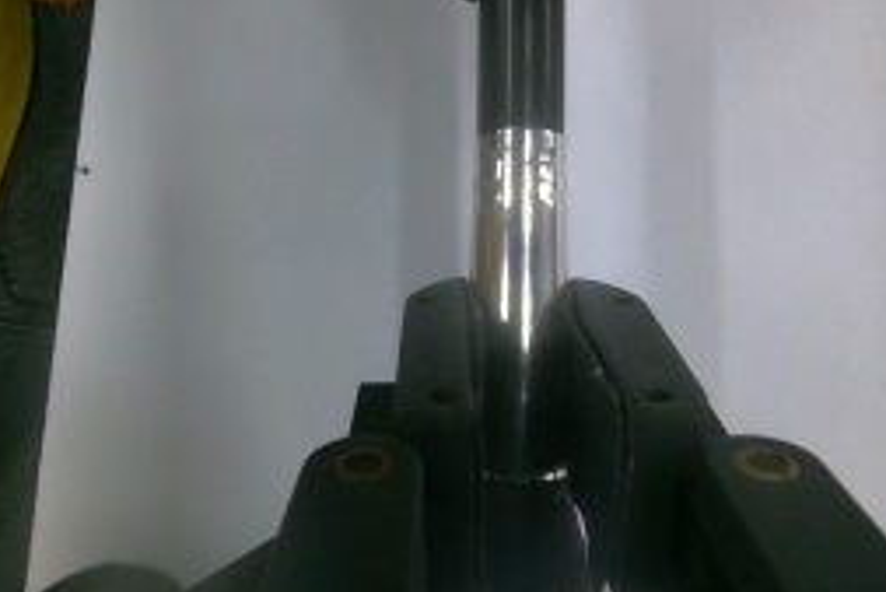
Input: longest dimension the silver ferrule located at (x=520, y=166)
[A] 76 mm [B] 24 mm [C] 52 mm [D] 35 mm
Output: [B] 24 mm
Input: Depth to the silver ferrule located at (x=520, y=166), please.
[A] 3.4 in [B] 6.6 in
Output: [A] 3.4 in
